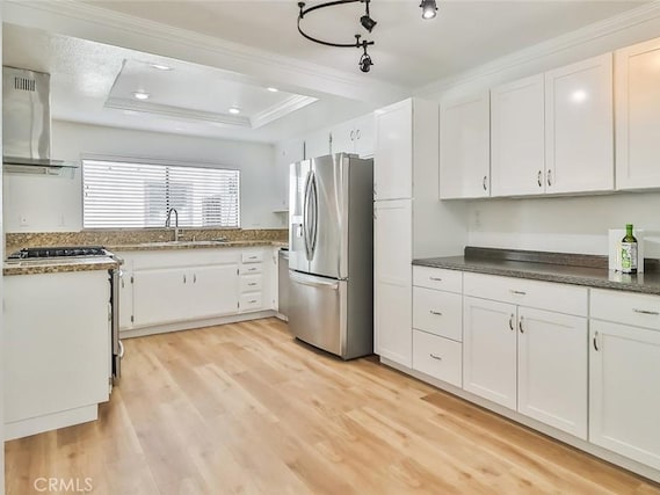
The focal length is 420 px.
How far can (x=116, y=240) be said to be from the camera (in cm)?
475

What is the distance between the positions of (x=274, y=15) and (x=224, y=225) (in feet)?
11.3

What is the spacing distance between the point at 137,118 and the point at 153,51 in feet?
6.57

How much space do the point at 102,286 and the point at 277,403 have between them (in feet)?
4.24

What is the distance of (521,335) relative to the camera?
234 cm

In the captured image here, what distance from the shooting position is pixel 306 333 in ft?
12.7

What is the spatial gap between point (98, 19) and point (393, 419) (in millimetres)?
2905

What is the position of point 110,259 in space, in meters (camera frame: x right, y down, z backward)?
(-1.43, 0.08, -2.75)

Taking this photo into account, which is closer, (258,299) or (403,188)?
(403,188)

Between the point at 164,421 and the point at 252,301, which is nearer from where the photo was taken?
the point at 164,421

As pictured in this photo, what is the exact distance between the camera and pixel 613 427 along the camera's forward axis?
6.40 feet

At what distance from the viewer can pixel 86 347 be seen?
2.44m

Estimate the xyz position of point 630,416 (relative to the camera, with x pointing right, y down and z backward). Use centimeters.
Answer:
(137, 77, -189)

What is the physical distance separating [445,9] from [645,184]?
1441 mm

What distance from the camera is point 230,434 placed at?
7.61 ft

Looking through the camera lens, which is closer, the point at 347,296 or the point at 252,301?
the point at 347,296

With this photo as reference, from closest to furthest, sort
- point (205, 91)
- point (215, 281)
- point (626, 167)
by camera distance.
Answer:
1. point (626, 167)
2. point (205, 91)
3. point (215, 281)

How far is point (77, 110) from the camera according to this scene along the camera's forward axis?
4.06 meters

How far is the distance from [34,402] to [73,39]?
2074mm

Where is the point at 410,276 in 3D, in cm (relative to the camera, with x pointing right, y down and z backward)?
(60, 22, -311)

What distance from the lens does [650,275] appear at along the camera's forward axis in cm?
219

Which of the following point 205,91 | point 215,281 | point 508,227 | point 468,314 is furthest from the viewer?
point 215,281

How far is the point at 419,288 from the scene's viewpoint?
3.03m
